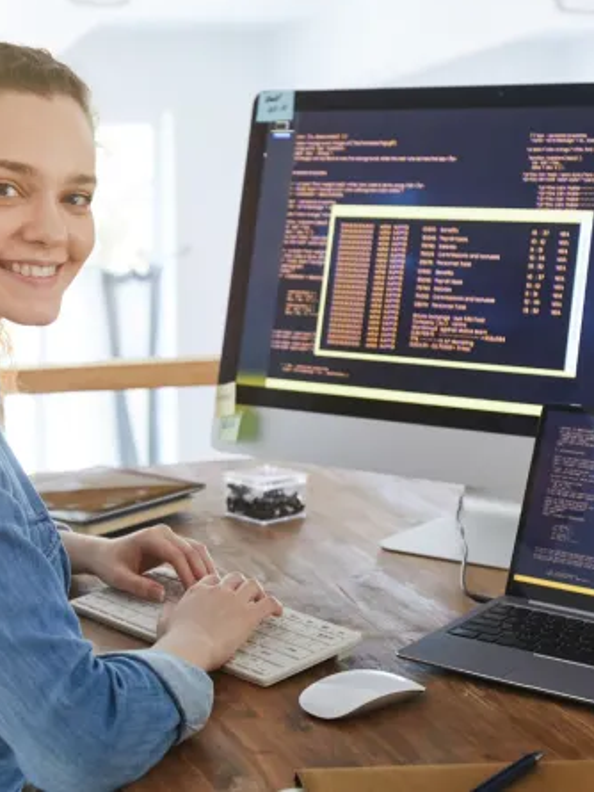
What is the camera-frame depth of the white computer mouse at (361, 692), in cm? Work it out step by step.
Edges: (301, 709), (406, 677)
Real size parallel to the image plane ≈ 8.2 cm
Size in pixels = √((406 − 301)² + (709 − 677)²) = 110 px
Focal length ≈ 1280 px
Distance = focal length × real size / size in pixels = 1280 × 8.2 / 110 = 95.4 cm
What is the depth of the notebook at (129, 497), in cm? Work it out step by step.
Edges: (43, 502), (203, 483)
Real size parallel to the image plane ≈ 19.6 cm
Size in pixels = √((203 − 43)² + (502 − 483)²) = 161 px
Distance = focal length × real size / size in pixels = 1280 × 19.6 / 161 = 155.8 cm
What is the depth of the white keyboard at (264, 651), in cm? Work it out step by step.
Edges: (71, 600), (359, 640)
Real size parallel to the image plane ≈ 24.6 cm
Size in pixels = √((359 − 71)² + (640 − 600)²) = 291 px
Distance = focal length × real size / size in pixels = 1280 × 24.6 / 291 = 108.2 cm
